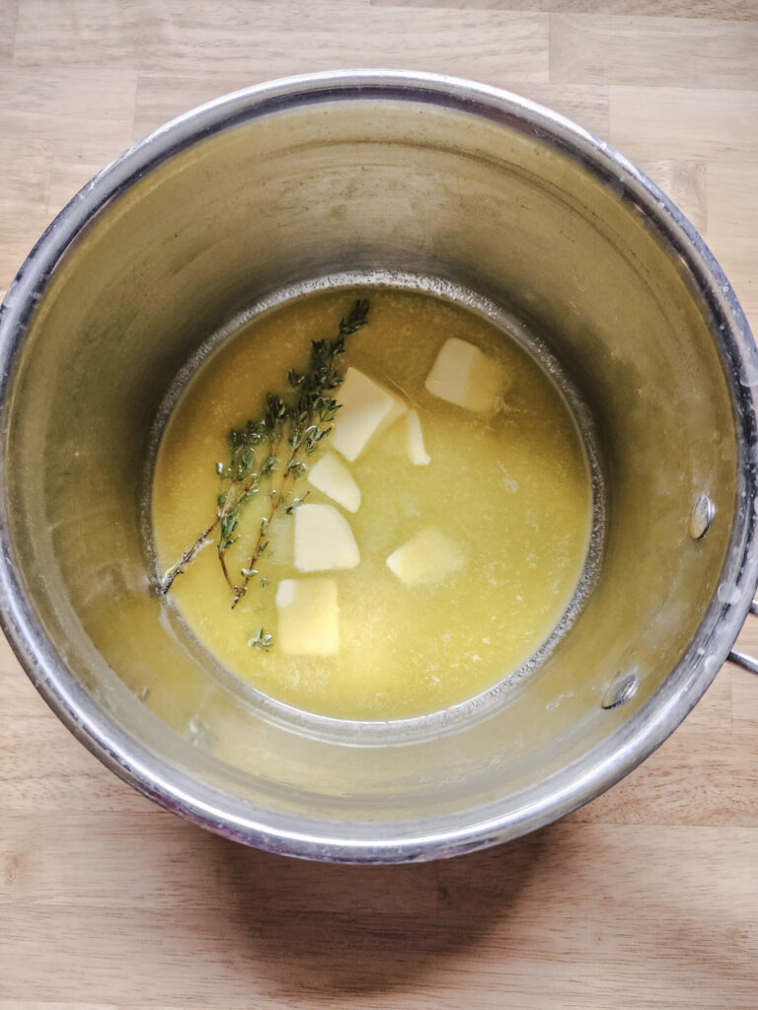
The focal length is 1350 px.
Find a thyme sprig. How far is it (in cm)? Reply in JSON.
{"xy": [275, 454], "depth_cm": 49.3}
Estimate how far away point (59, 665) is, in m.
0.393
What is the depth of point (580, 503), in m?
0.497
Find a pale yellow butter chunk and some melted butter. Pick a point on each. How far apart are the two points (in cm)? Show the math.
Pale yellow butter chunk: at (362, 413), depth ~ 49.3 cm
Melted butter: at (453, 495), depth ~ 49.2 cm
Difference across the image ~ 4.5 cm
Depth difference = 49.3 - 49.2 = 0.1 cm
Distance = sqrt(difference across the image**2 + depth difference**2) = sqrt(4.5**2 + 0.1**2) = 4.5 cm
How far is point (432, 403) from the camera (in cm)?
49.8
